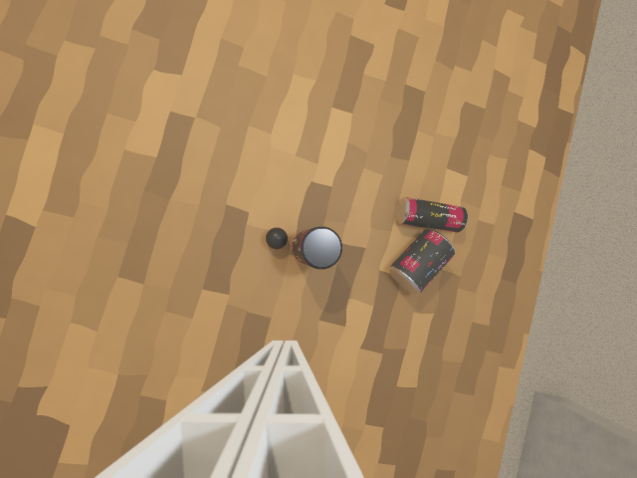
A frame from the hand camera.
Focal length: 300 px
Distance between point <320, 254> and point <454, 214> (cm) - 29.5 cm
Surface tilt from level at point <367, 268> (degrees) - 0°
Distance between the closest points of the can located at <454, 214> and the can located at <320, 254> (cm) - 14.8 cm
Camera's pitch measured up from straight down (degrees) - 12°
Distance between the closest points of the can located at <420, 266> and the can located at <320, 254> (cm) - 12.4 cm
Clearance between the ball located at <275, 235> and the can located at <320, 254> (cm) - 1.1 cm
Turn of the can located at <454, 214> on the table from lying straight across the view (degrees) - 7°
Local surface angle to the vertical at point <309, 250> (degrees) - 88°
